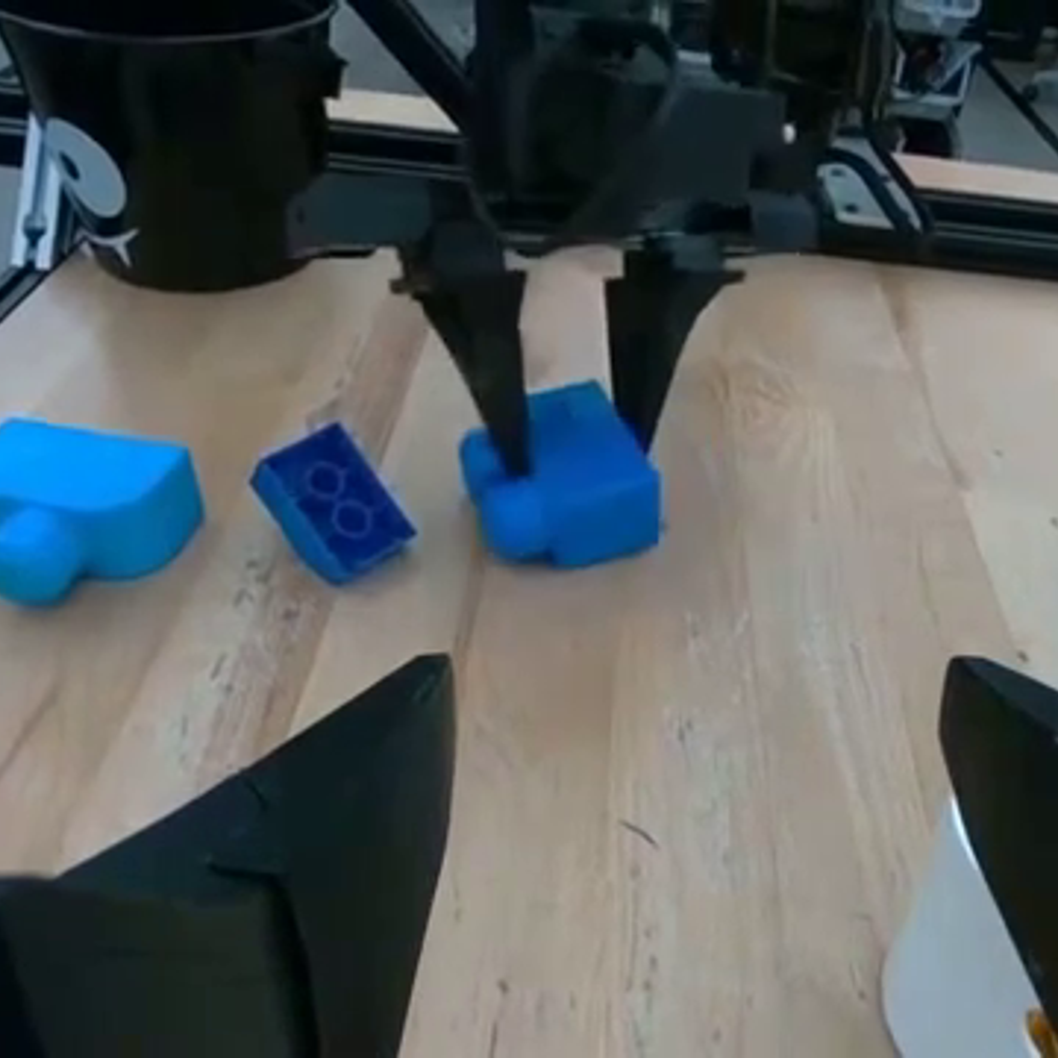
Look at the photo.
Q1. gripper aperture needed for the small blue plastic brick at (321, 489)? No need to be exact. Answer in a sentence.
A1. The width of the small blue plastic brick at (321, 489) is 3 cm.

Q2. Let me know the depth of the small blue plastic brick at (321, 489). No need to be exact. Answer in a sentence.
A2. The camera's distance to the small blue plastic brick at (321, 489) comes out to 32 cm.

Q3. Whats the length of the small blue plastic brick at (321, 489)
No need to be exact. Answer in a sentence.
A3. The estimated length of the small blue plastic brick at (321, 489) is 5 cm.

